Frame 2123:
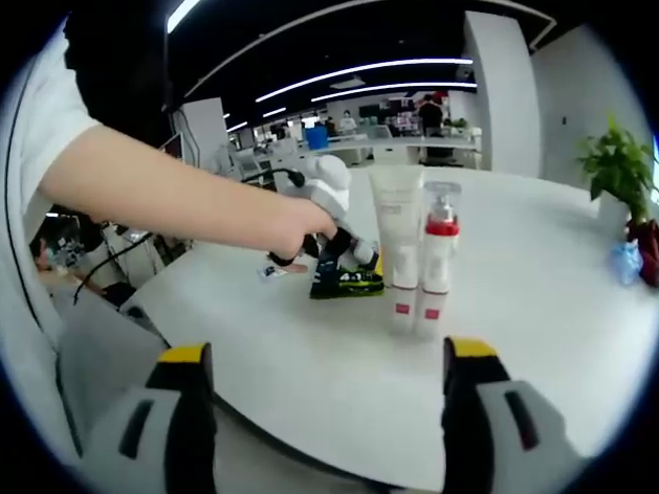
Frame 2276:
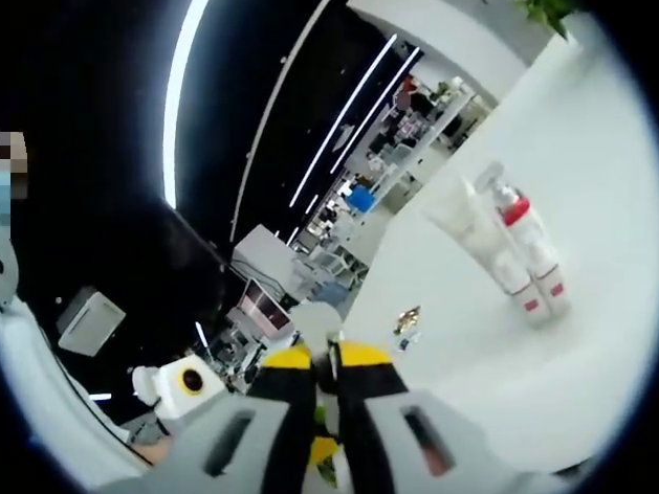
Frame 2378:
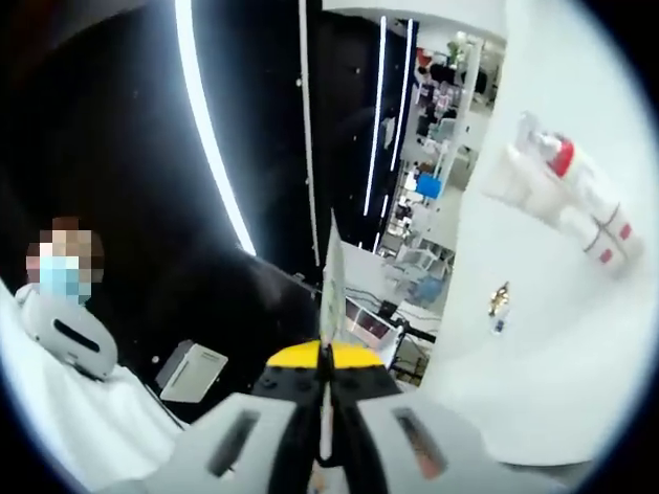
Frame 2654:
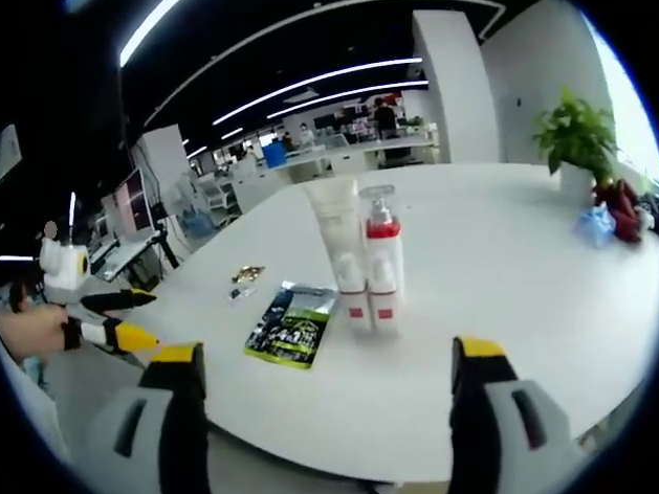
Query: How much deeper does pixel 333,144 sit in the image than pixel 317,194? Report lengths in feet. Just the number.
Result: 11
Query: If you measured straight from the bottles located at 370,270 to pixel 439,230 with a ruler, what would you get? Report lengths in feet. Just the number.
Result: 1
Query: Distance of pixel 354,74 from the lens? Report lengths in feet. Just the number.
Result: 14
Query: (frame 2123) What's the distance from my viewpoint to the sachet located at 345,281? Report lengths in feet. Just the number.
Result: 1
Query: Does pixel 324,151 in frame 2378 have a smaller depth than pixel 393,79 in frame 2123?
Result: Yes
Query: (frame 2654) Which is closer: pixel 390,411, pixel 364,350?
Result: pixel 390,411
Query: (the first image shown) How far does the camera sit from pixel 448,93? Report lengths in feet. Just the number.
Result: 12
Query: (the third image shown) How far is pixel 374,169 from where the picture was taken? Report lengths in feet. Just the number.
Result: 16
